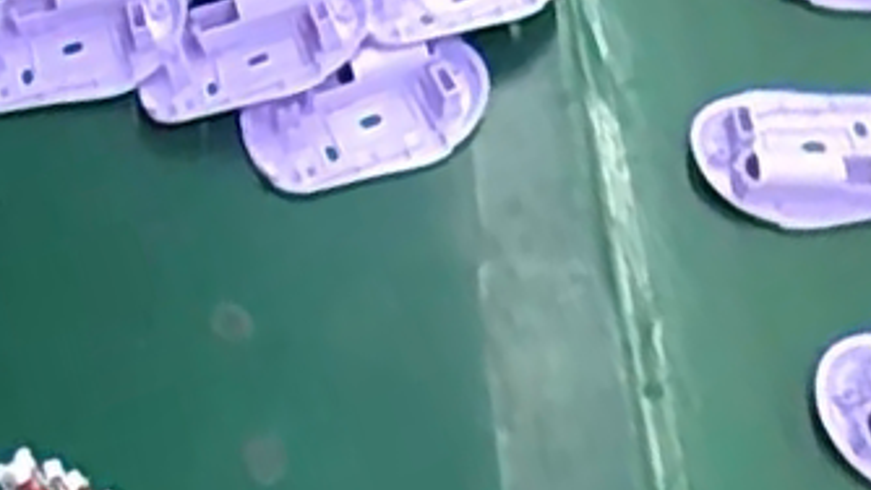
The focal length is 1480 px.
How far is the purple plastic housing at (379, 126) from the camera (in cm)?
58.6
